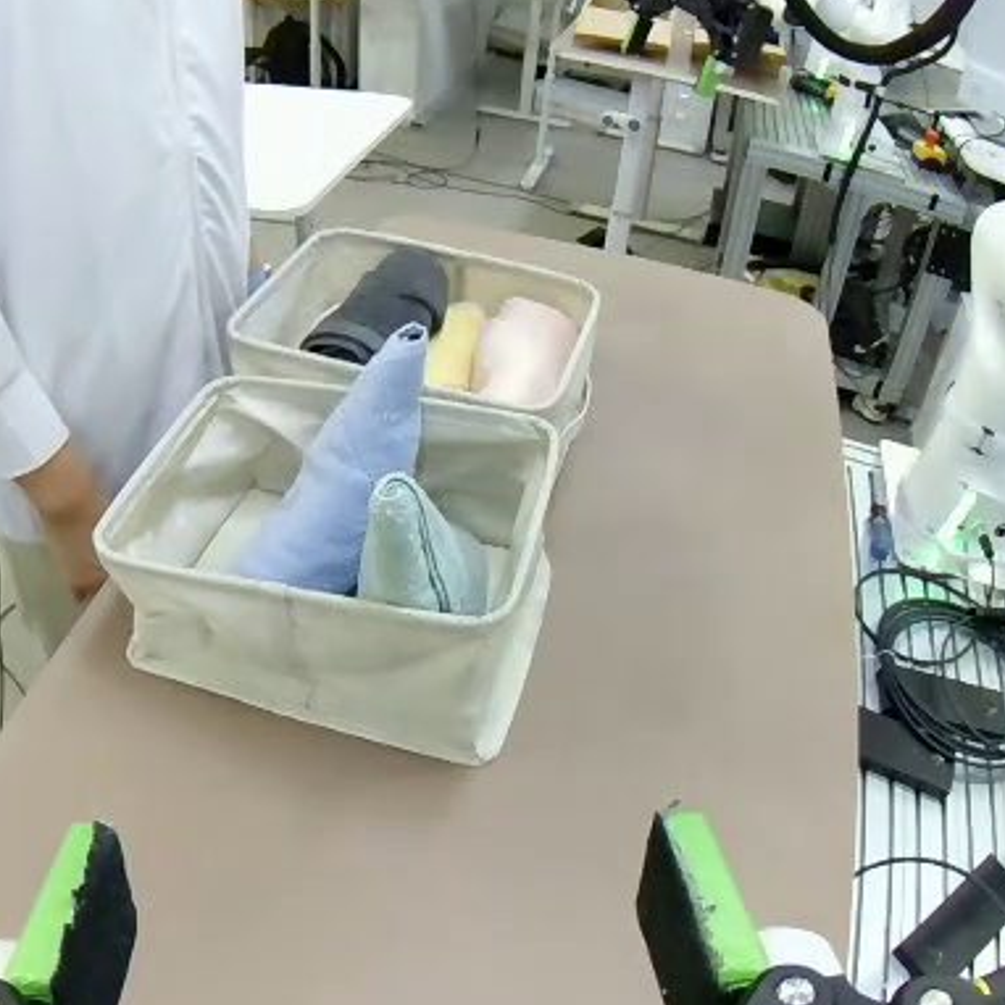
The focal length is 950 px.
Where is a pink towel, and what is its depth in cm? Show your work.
Location: (527, 343)
Edges: (480, 339), (567, 369)
Span in the image = sqrt((567 - 480)^2 + (369 - 339)^2) = 92 px
Actual span: about 8.3 cm
Distance = focal length * actual span / span in the image = 950 * 8.3 / 92 = 85.7 cm
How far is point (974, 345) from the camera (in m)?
0.878
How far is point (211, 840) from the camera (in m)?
0.589
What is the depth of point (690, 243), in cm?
308.1
